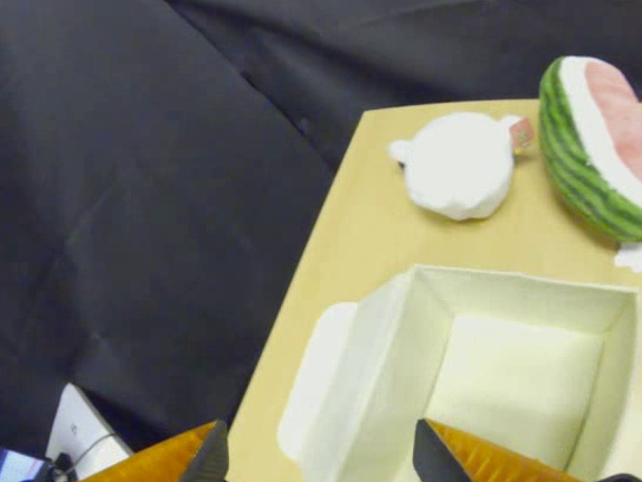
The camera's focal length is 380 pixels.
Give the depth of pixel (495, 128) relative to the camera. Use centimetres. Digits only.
44.0
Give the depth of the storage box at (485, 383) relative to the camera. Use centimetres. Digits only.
35.2
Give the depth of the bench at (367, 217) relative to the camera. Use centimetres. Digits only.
59.9
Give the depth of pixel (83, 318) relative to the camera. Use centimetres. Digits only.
77.8
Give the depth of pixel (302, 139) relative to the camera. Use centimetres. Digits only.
101.1
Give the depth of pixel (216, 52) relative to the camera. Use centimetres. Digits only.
76.2
